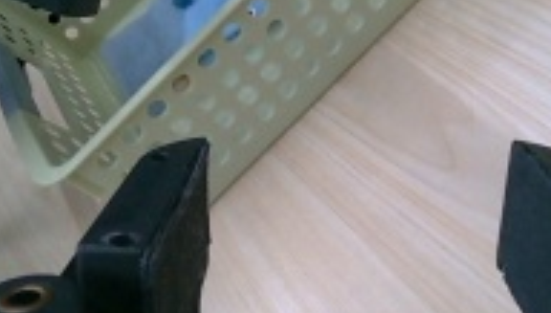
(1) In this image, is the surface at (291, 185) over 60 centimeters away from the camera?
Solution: no
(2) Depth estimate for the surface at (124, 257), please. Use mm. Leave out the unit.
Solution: 69
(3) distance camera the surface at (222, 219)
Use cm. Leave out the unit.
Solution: 31
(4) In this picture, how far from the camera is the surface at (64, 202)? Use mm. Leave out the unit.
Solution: 388
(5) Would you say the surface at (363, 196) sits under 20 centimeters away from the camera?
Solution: no
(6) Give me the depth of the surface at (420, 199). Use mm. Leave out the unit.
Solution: 259
